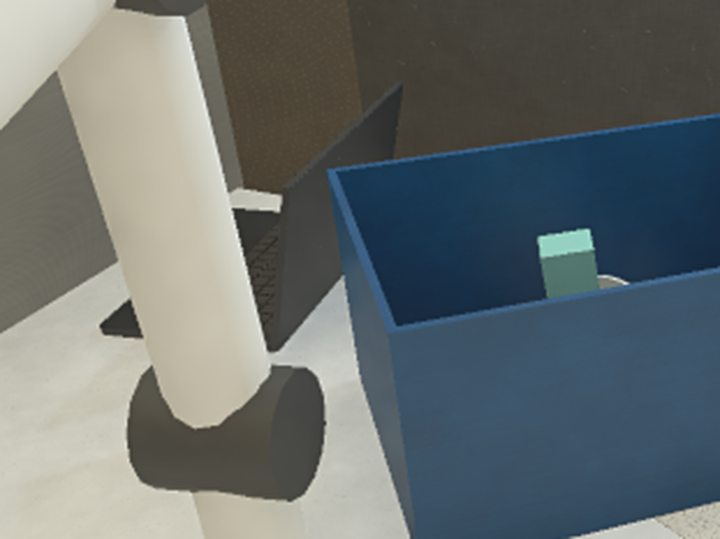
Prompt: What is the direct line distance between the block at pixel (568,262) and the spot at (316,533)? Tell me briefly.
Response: About 31.6cm, straight-line.

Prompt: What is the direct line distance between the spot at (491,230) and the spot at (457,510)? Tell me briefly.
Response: About 32.4cm, straight-line.

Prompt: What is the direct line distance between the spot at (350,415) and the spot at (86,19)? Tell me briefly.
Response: About 60.4cm, straight-line.

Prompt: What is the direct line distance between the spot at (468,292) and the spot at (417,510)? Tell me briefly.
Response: About 31.4cm, straight-line.

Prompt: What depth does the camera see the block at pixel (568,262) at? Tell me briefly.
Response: It's roughly 98.7cm from the lens.

